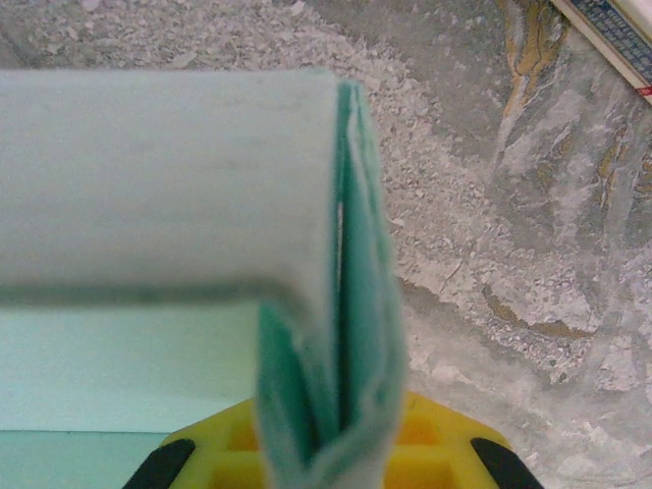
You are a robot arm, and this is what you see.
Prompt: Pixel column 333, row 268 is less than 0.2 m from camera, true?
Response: Yes.

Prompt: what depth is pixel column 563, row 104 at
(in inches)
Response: Approx. 4.0 in.

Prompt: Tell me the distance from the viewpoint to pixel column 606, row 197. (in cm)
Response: Approx. 11.0 cm.

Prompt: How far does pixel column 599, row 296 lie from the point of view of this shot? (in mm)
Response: Approx. 118 mm.

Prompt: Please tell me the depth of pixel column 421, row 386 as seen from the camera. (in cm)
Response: Approx. 12.3 cm.

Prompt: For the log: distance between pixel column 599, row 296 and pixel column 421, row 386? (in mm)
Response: Approx. 60 mm.

